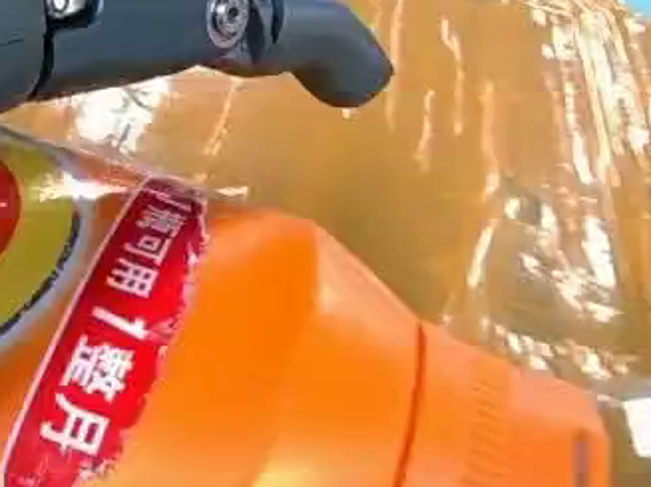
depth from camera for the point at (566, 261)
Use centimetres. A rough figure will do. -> 23
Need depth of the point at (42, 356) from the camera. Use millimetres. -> 99
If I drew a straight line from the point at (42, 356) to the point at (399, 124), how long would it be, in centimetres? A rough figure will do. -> 17
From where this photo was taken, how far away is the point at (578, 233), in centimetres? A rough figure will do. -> 23
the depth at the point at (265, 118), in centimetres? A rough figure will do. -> 24
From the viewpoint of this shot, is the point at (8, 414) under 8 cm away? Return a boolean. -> False
